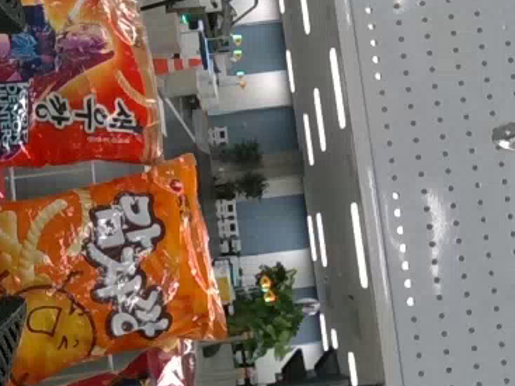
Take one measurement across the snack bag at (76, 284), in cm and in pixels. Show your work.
True size: about 13.2 cm
Edges: (59, 195), (90, 357)
Apparent size = sqrt((90 - 59)^2 + (357 - 195)^2) = 165 px
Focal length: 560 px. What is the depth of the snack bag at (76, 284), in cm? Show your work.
Depth = focal length * true size / apparent size = 560 * 13.2 / 165 = 44.8 cm
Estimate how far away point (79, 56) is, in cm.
46.8
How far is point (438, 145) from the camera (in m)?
0.502
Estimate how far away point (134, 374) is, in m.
0.463
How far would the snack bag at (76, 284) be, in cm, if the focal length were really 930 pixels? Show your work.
Depth = focal length * true size / apparent size = 930 * 13.2 / 165 = 74.4 cm
